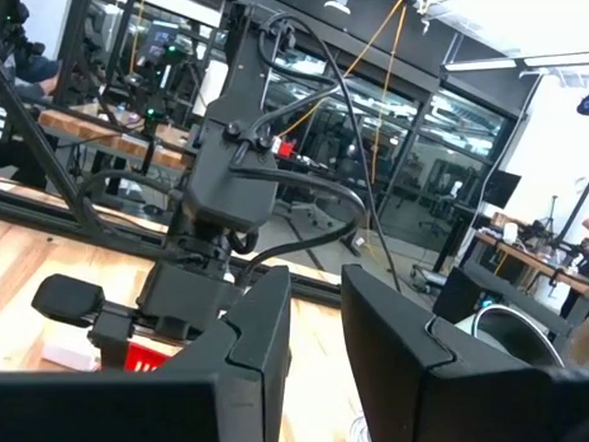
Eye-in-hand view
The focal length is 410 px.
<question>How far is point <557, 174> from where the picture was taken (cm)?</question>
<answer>It's roughly 412 centimeters from the lens.</answer>
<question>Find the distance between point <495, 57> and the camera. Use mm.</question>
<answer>Roughly 4603 millimeters.</answer>
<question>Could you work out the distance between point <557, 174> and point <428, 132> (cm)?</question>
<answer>It's about 137 centimeters.</answer>
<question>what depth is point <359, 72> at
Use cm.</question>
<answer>I'd say 450 centimeters.</answer>
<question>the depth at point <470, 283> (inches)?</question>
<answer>It's 131 inches away.</answer>
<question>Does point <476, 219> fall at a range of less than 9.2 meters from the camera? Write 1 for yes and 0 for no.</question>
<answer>1</answer>
